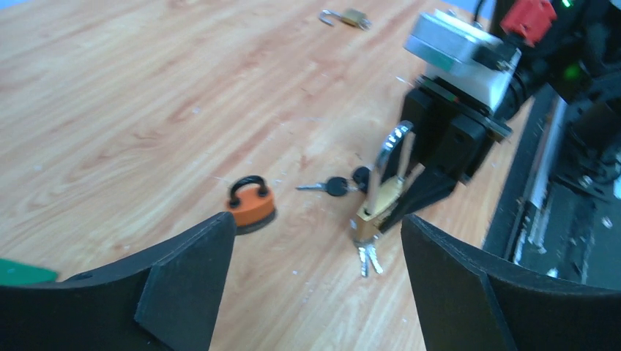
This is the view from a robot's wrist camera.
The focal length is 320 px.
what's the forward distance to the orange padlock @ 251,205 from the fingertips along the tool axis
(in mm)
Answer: Approx. 73 millimetres
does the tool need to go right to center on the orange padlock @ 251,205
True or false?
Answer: False
